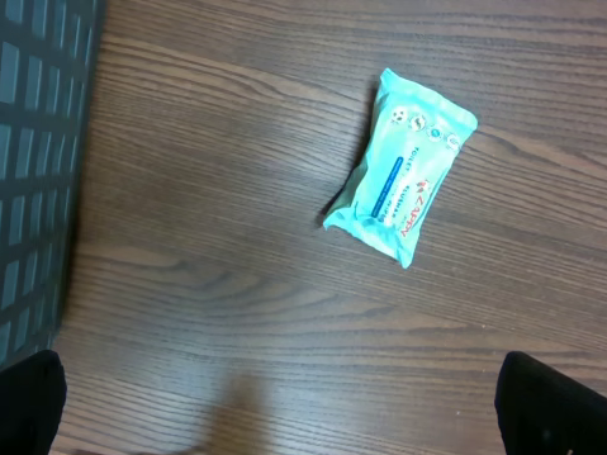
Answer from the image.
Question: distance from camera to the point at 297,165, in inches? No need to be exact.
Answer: The depth is 13 inches.

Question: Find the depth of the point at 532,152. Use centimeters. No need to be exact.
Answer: Approximately 35 centimeters.

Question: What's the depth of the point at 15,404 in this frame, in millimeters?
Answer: Close to 74 millimeters.

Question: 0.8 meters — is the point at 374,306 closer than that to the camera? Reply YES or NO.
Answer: YES

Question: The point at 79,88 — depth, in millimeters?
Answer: Depth: 272 millimeters.

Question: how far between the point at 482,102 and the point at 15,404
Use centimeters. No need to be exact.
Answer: They're about 36 centimeters apart.

